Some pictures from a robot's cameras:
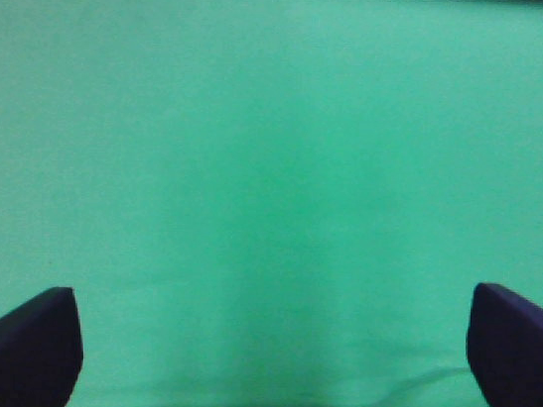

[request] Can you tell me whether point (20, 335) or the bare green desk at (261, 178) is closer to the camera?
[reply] point (20, 335)
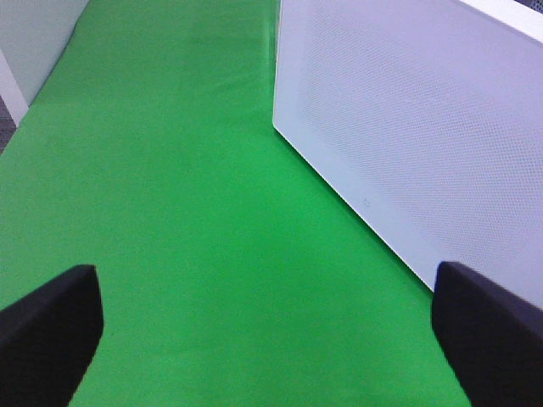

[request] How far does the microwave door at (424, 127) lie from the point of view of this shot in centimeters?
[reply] 33.5 cm
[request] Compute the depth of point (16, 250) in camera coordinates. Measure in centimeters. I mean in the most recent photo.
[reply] 42.2 cm
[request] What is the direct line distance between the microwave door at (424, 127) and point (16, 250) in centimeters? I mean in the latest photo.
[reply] 40.2 cm
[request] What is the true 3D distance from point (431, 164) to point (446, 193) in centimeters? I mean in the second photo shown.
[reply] 2.6 cm
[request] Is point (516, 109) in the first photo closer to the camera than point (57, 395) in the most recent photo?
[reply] no
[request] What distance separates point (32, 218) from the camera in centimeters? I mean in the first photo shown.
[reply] 33.6 cm
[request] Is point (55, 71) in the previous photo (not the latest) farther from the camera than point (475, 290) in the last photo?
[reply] yes
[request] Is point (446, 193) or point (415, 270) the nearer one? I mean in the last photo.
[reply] point (446, 193)
